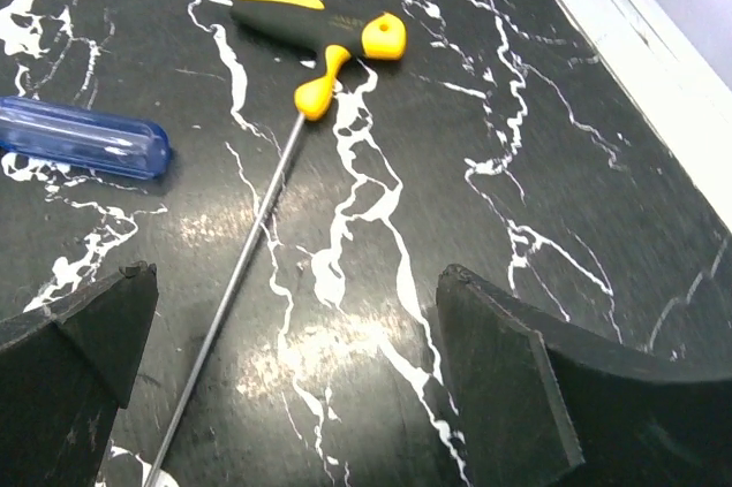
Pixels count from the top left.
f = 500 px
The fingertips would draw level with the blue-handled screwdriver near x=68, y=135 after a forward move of 6 cm.
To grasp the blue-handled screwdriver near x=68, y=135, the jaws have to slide left.
